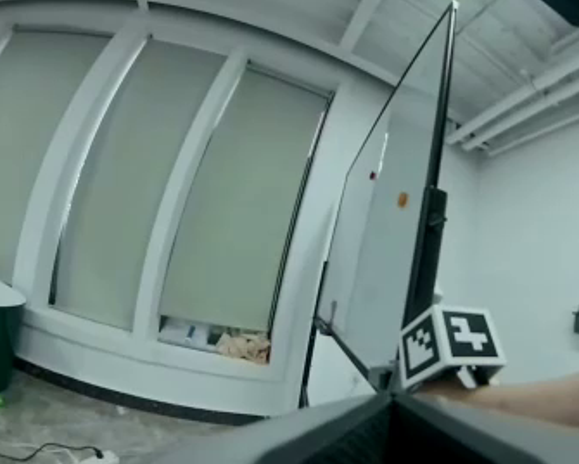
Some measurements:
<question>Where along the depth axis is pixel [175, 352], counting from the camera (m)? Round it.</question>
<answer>1.48</answer>
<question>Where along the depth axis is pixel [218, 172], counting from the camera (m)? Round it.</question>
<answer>1.80</answer>
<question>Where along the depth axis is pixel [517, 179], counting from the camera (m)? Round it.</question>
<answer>1.50</answer>
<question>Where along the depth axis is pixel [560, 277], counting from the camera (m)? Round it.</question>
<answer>0.96</answer>
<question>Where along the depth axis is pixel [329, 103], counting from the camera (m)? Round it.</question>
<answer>2.00</answer>
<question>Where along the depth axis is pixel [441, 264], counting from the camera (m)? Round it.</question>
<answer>1.73</answer>
